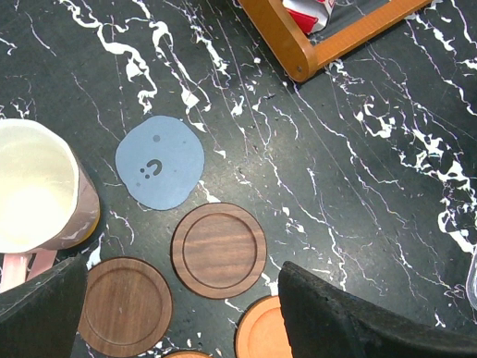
Where along the depth axis is the blue-grey coaster at x=161, y=162, counting from the camera? (Unit: centimeters) No need to be exact.
Answer: 34 cm
Estimate the left/right move needed to align the gripper with the blue-grey coaster at x=161, y=162. (Unit: centimeters) No need to be exact.
Answer: left 2 cm
Horizontal alignment with the pale pink cup at x=20, y=190 requires moving which way, left or right?
Answer: left
The wooden rack at x=302, y=51 sideways from the fingers: how far? (Unit: centimeters) No need to be exact.
Answer: right 11 cm
